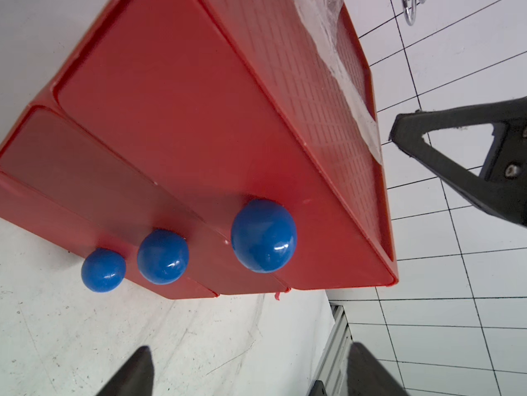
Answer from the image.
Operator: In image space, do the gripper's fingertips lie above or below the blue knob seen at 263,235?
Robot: below
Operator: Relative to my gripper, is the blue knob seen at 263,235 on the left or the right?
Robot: right
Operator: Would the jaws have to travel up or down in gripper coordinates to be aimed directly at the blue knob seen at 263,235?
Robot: up
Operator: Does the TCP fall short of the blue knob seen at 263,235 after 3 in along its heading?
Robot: nope
